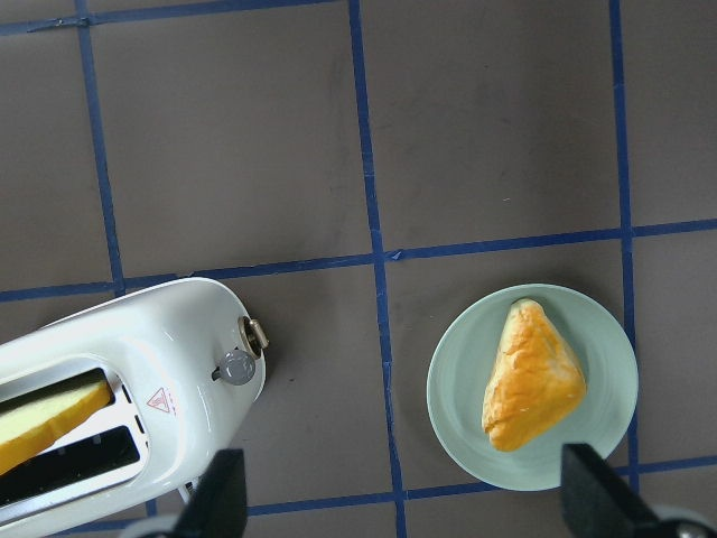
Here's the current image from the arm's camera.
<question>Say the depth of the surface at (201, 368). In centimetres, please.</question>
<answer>Around 34.7 centimetres.</answer>
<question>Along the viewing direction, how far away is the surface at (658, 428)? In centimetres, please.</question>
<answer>It's about 51.6 centimetres away.</answer>
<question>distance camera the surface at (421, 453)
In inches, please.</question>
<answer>It's about 20.3 inches away.</answer>
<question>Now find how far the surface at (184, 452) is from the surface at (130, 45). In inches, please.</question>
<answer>They're about 14.0 inches apart.</answer>
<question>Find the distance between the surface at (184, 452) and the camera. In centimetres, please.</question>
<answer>Looks like 34.1 centimetres.</answer>
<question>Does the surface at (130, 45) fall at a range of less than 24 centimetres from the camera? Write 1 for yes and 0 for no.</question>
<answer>0</answer>
